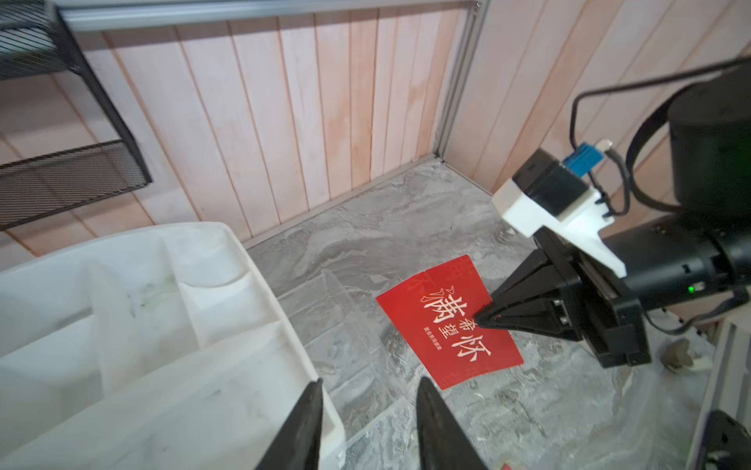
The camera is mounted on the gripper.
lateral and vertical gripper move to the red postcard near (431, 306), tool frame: Right 5.7cm and down 6.9cm.
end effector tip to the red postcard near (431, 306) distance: 15.4cm.
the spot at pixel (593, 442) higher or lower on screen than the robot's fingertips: Lower.
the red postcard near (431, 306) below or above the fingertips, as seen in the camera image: Above.
